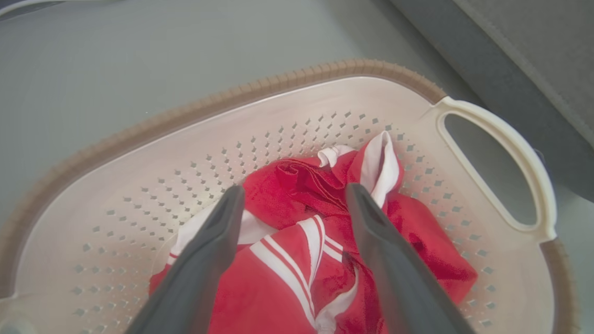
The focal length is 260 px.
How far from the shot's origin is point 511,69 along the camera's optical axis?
0.28 metres

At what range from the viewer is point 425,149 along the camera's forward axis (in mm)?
211

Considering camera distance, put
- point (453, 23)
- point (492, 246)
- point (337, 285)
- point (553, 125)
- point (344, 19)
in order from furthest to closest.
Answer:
1. point (344, 19)
2. point (453, 23)
3. point (553, 125)
4. point (337, 285)
5. point (492, 246)

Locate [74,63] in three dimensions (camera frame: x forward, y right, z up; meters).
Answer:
(0.340, -0.301, 0.140)

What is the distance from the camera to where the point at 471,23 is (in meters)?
0.29

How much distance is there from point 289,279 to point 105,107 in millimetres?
319

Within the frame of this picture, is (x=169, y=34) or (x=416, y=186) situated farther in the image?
(x=169, y=34)

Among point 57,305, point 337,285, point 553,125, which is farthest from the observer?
point 553,125

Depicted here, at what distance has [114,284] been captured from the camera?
0.604 ft

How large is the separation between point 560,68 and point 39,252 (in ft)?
1.43

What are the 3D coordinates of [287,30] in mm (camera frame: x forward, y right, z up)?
(408, -15, 217)

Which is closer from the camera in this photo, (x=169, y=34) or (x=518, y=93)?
(x=518, y=93)

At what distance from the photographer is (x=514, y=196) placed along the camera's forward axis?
337mm

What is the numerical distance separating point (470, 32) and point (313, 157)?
25.5 centimetres

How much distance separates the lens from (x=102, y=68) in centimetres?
34.2

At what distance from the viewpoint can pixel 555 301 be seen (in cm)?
14.3

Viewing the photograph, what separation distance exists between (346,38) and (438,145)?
0.955 feet

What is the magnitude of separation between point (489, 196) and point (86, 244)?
277mm

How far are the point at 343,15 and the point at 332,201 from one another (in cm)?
34.9

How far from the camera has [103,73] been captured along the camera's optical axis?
1.114 feet

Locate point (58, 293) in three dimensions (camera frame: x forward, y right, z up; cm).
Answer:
(13.8, -13.5, -7.2)

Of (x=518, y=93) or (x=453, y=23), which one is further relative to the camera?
(x=453, y=23)

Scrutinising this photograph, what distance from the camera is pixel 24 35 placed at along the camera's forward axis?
0.35m
